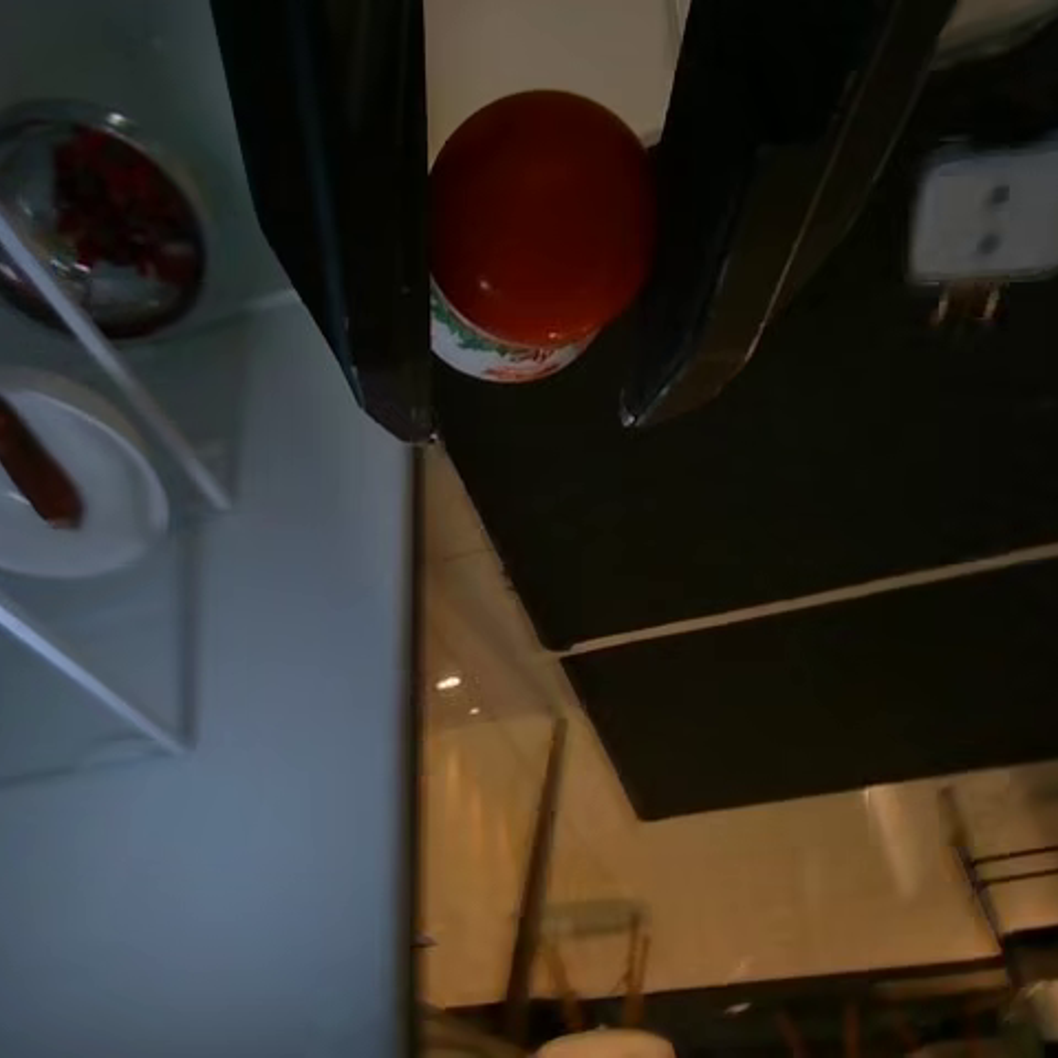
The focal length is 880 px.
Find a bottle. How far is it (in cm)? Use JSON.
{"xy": [536, 223], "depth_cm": 8.1}
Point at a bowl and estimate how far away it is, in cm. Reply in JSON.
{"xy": [82, 195], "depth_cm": 55.3}
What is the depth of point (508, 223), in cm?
8.1
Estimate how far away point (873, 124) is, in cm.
6.4
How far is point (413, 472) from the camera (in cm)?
56.2
